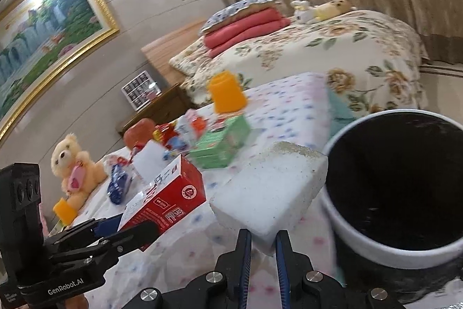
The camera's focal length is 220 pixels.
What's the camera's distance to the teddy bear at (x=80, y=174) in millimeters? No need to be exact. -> 469
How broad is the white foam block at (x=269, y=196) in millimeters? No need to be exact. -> 49
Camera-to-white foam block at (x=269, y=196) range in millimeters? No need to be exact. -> 124
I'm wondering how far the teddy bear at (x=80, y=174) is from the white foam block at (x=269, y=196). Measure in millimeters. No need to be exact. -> 637
